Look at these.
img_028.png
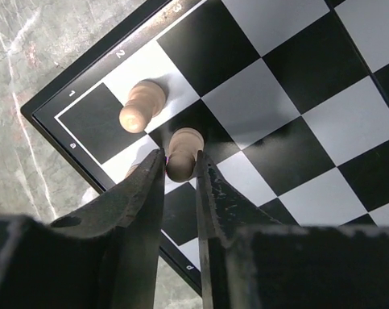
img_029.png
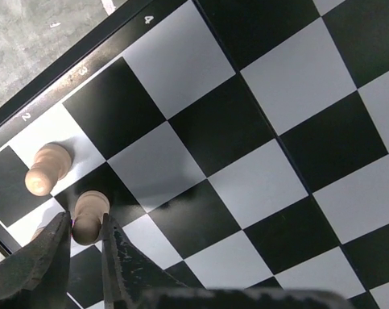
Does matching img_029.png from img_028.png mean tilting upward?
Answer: yes
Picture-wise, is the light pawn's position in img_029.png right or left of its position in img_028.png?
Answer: left
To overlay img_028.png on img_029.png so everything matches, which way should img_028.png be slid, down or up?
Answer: down
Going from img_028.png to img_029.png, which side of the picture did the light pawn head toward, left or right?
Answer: left
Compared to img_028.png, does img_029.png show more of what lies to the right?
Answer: yes
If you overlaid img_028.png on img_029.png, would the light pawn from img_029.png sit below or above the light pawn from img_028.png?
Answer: below
